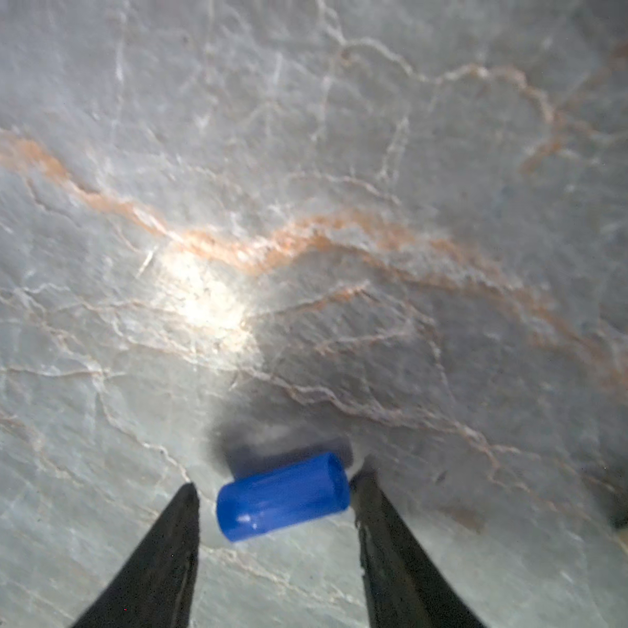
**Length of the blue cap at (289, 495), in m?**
Approx. 0.037 m.

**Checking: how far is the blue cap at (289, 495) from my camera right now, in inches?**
Approx. 3.6 in.

